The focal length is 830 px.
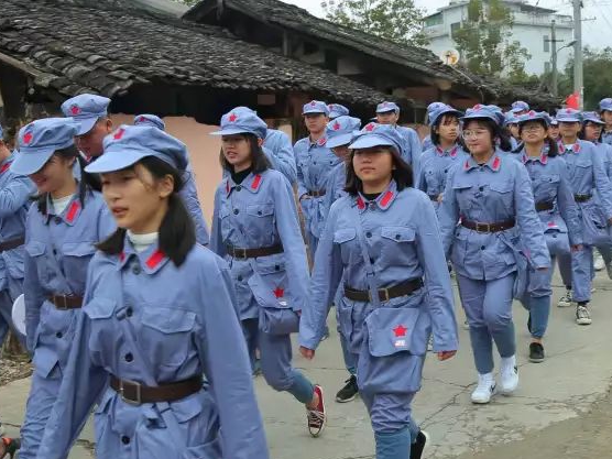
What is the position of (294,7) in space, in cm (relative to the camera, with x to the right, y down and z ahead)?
(-25, -475, 1753)

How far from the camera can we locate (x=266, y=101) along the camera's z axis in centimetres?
1108

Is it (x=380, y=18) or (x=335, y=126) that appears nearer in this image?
(x=335, y=126)

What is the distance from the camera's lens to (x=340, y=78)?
1396cm

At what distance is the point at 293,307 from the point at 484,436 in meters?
1.46

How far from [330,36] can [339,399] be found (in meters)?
9.84

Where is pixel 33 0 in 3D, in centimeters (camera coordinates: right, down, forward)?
(-372, -313, 1123)

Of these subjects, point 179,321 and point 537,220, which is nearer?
point 179,321

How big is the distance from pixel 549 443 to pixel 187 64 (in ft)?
20.3

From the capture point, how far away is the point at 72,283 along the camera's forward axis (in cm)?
386

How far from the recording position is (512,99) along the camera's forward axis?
828 inches

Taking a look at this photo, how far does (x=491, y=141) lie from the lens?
559 centimetres

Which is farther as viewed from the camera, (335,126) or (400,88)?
(400,88)

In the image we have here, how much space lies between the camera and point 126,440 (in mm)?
2526

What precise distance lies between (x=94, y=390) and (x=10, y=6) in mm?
8649

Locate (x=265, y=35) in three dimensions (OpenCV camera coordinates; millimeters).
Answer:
(-763, -3684, 15622)

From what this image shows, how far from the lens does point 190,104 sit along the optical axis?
406 inches

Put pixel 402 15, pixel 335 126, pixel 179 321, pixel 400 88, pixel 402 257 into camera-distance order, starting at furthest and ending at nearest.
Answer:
pixel 402 15 → pixel 400 88 → pixel 335 126 → pixel 402 257 → pixel 179 321

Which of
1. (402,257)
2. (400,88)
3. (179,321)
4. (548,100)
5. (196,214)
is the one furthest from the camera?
(548,100)

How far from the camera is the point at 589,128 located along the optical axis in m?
9.87

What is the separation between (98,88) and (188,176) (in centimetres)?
474

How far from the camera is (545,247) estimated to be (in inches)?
218

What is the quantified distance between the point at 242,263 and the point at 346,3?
3139cm
